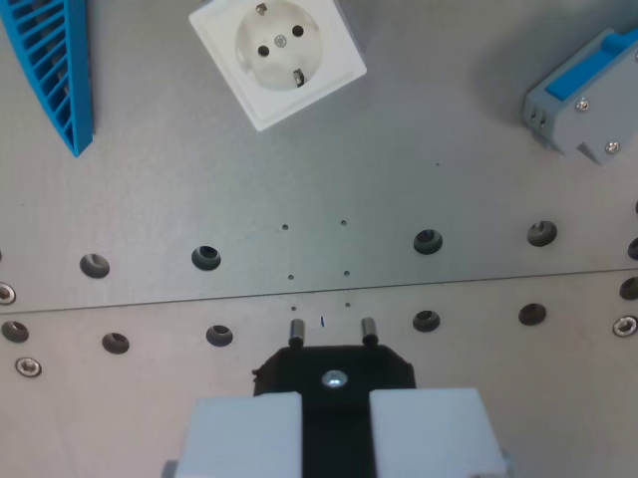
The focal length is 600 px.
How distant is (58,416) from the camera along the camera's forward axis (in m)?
0.448

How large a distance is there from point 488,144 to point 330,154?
9.3 centimetres

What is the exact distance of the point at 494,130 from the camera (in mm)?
352

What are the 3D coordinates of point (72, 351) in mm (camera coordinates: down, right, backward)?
(68, -170, -420)

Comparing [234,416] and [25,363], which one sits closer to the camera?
[234,416]

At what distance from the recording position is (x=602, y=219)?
382mm

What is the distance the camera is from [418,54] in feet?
1.083

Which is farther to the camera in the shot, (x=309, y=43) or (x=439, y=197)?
(x=439, y=197)

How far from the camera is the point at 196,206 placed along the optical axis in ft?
1.209

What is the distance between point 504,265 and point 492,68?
0.128 meters

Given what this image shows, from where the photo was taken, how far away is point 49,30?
0.300 meters

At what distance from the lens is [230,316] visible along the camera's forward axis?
16.07 inches

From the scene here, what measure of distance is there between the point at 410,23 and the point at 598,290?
22.0 centimetres

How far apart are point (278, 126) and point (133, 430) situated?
0.856 feet

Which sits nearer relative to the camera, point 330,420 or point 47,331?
point 330,420

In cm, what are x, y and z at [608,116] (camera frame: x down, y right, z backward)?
(-6.8, 14.4, -30.5)

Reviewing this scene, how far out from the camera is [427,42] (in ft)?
1.073

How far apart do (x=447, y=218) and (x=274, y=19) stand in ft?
0.537

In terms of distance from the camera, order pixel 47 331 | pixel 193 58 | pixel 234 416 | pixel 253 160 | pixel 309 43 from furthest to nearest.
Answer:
pixel 47 331, pixel 253 160, pixel 193 58, pixel 309 43, pixel 234 416

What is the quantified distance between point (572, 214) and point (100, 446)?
376 millimetres

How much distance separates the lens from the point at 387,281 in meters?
0.399

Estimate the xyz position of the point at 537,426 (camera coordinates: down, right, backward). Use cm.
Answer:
(13.4, 16.7, -46.7)

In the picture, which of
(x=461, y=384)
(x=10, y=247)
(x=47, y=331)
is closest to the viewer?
(x=10, y=247)
